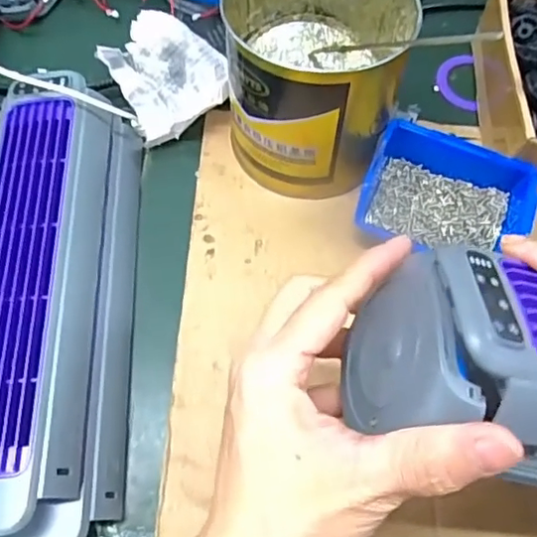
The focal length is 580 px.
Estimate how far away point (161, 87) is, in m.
0.438
